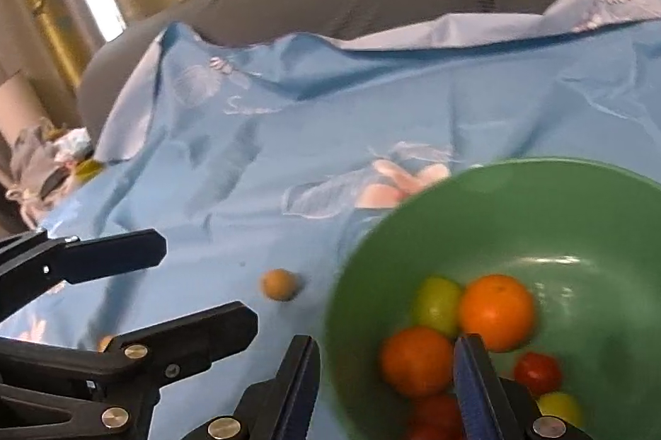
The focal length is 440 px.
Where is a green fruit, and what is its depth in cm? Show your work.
Pixel: (437, 296)
Edges: (415, 297), (457, 311)
Apparent size = √((457 − 415)² + (311 − 297)²) = 44 px
True size ≈ 2.8 cm
Depth = focal length × true size / apparent size = 440 × 2.8 / 44 = 28.0 cm
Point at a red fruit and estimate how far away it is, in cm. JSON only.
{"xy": [536, 368], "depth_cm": 21.1}
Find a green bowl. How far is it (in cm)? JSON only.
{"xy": [630, 279], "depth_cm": 23.9}
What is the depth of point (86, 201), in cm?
56.9
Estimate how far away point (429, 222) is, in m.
0.27
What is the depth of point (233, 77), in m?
0.61
